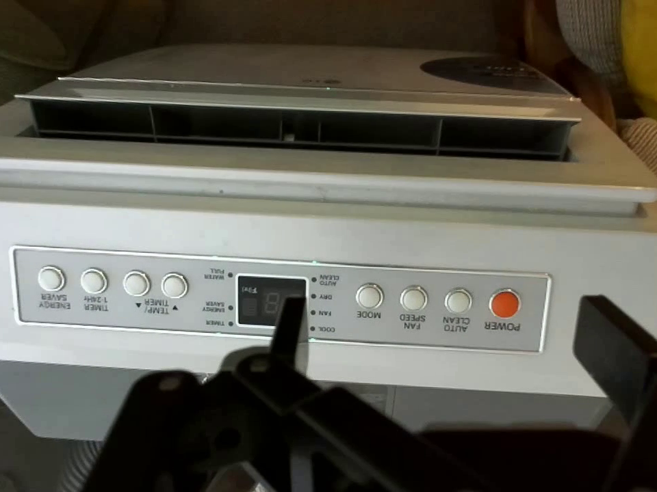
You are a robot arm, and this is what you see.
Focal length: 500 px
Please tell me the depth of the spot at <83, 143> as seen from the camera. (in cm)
31.6 cm

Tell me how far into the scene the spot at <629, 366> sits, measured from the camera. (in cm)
12.7 cm

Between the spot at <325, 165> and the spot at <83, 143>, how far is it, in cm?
15.0 cm

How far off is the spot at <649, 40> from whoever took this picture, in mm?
477 mm

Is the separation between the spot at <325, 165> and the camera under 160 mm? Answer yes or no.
no

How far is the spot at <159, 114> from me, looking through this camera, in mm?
331 mm

